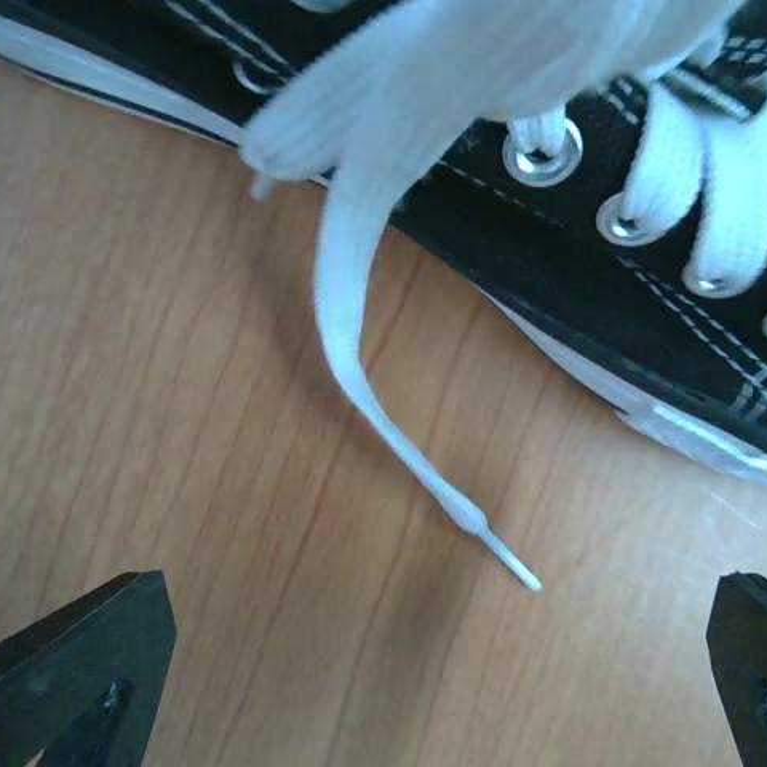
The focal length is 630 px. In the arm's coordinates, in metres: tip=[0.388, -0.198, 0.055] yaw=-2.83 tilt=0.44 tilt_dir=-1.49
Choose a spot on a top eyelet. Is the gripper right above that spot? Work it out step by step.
Top eyelet: pixel (536, 171)
Where the gripper would land: (422, 547)
Gap right in the image ≈ 0.011 m
Gap up in the image ≈ 0.063 m
Image right, in the arm's axes = (cos(yaw), sin(yaw)) = (cos(-2.83), sin(-2.83)) = (-0.952, -0.307)
Image up, in the arm's axes = (-sin(yaw), cos(yaw)) = (0.307, -0.952)
Move = gap right × image right + gap up × image up = 0.011 × (-0.952, -0.307) + 0.063 × (0.307, -0.952) = (0.009, -0.063) m
Goal = tip + move = (0.388, -0.198) + (0.009, -0.063) = (0.397, -0.261) m
Distance to move = √(0.009² + (-0.063)²) = 0.064 m
Lined up (within 0.02 m)? 0.064 ≥ 0.02, so no
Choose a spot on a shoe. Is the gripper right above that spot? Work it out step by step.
Shoe: pixel (703, 208)
Where the gripper would land: (422, 547)
Gap right in the image ≈ 0.033 m
Gap up in the image ≈ 0.058 m
Image right, in the arm's axes = (cos(yaw), sin(yaw)) = (cos(-2.83), sin(-2.83)) = (-0.952, -0.307)
Image up, in the arm's axes = (-sin(yaw), cos(yaw)) = (0.307, -0.952)
Move = gap right × image right + gap up × image up = 0.033 × (-0.952, -0.307) + 0.058 × (0.307, -0.952) = (-0.014, -0.065) m
Goal = tip + move = (0.388, -0.198) + (-0.014, -0.065) = (0.374, -0.263) m
Distance to move = √((-0.014)² + (-0.065)²) = 0.066 m
Lined up (within 0.02 m)? 0.066 ≥ 0.02, so no
